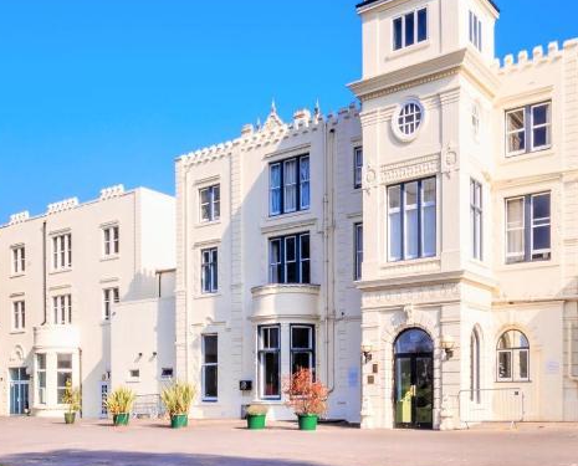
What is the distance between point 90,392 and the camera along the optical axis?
4101 centimetres

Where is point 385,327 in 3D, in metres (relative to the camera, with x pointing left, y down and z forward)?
(-2.96, 2.89, 26.27)

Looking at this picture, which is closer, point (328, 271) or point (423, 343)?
point (423, 343)

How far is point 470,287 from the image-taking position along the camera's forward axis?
82.6 feet

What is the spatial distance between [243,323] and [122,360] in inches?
315

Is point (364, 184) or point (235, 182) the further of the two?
point (235, 182)

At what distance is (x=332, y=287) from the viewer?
3083cm

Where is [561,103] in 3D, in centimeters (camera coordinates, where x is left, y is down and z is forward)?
(-827, -395, 2615)

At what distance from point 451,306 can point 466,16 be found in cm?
898

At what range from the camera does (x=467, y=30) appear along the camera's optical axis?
26354 millimetres

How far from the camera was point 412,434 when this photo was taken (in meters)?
22.4

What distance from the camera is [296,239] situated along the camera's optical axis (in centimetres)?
3231

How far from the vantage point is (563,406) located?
24975mm

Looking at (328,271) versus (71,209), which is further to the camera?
(71,209)

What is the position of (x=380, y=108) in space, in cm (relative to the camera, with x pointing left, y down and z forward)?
(-294, -400, 2727)

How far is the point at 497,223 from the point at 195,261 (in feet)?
44.6

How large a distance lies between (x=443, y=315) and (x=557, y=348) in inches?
140

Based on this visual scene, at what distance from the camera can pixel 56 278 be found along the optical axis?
4376 cm

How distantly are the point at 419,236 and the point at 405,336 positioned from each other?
3052 mm

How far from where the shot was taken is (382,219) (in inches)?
1053

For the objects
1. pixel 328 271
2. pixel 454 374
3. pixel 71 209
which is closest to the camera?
pixel 454 374

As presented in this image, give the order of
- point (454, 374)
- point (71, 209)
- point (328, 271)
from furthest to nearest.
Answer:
point (71, 209)
point (328, 271)
point (454, 374)

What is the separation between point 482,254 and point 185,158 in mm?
14994
